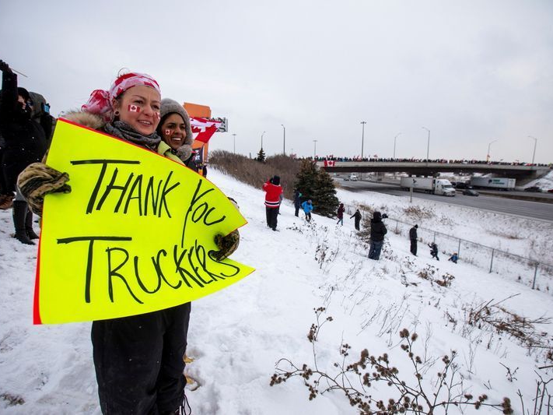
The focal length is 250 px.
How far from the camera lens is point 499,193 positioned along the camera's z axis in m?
40.7

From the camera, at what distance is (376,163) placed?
147ft

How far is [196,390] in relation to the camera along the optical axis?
80.7 inches

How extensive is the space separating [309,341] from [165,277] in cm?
200

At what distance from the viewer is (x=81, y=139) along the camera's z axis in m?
1.31

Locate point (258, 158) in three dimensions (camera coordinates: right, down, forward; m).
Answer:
(-2.61, -7.41, 37.75)

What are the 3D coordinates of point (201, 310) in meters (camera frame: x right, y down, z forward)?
(-0.92, 1.27, 3.12)

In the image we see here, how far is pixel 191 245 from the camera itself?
1.65m

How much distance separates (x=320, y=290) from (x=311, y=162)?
17.6 m

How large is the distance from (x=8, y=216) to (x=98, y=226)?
5012 millimetres

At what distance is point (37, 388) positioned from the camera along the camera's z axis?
1.86 metres

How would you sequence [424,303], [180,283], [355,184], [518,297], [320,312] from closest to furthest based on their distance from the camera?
[180,283] < [320,312] < [424,303] < [518,297] < [355,184]

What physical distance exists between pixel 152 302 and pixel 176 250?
1.08 ft

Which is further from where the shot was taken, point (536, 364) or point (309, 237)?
point (309, 237)

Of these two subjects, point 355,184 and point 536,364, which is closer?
point 536,364

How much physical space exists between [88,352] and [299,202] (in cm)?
1203

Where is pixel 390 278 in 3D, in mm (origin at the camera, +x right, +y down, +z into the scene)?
(3110, 1917, 6589)

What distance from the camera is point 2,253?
11.0 feet

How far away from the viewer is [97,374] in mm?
1407

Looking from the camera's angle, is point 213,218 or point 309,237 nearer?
point 213,218

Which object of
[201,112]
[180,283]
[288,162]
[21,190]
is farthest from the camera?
[288,162]

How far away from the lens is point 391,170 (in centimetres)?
4989

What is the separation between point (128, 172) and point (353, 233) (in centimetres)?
1265
